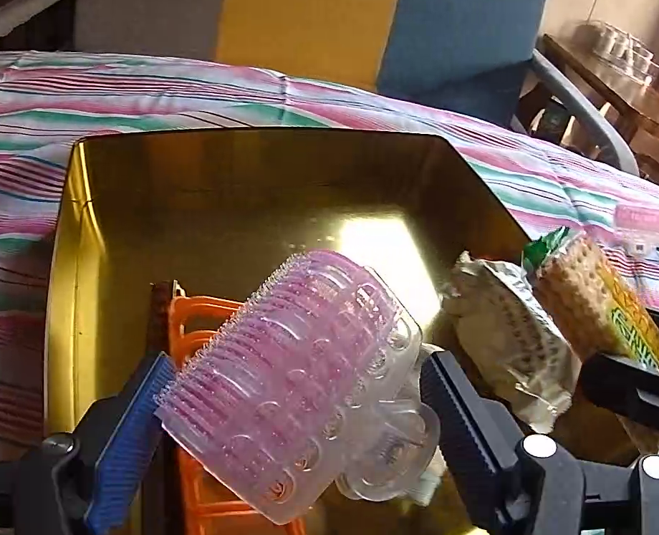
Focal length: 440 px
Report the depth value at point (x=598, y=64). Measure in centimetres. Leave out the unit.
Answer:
105.7
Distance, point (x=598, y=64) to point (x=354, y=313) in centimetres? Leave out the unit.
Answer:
139.9
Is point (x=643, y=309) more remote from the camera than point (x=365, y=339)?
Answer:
yep
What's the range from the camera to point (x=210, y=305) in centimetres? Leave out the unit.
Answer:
19.1
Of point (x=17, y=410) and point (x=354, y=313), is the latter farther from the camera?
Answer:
nope
